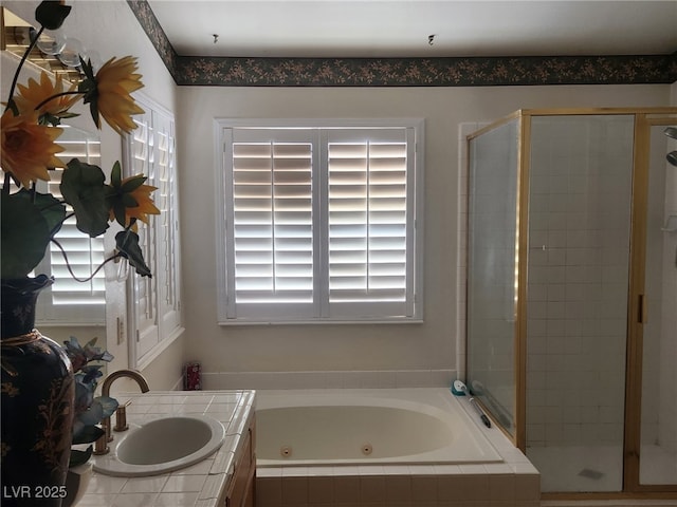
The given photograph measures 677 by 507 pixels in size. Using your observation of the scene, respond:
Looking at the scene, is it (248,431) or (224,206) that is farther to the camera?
(224,206)

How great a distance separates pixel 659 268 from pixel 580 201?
1.65 feet

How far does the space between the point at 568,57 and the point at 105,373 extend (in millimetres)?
2919

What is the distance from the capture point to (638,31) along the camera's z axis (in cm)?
251

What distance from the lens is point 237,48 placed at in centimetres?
268

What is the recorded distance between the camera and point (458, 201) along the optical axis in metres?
2.88

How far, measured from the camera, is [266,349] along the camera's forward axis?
2924 mm

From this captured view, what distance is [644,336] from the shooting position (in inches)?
94.1

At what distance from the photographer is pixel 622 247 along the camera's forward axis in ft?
7.90

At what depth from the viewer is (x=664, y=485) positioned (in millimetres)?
2363

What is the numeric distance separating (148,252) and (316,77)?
1.40 meters

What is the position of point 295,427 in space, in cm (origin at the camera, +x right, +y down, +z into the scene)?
(-24, 99, 274)

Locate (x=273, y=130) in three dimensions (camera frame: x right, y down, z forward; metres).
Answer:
(-0.38, -0.72, 2.81)

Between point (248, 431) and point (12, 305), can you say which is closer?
point (12, 305)

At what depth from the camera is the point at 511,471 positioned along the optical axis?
2.01 m

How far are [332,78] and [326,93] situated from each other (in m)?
0.09

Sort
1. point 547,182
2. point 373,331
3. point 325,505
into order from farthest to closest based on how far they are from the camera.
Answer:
1. point 373,331
2. point 547,182
3. point 325,505

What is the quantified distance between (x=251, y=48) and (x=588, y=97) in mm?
1991

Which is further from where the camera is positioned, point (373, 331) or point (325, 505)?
point (373, 331)

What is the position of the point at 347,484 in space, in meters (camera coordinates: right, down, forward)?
(0.04, 0.96, 1.99)

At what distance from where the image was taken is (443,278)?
9.59 ft

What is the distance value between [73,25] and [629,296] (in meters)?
2.62

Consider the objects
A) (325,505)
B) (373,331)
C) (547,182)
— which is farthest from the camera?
(373,331)
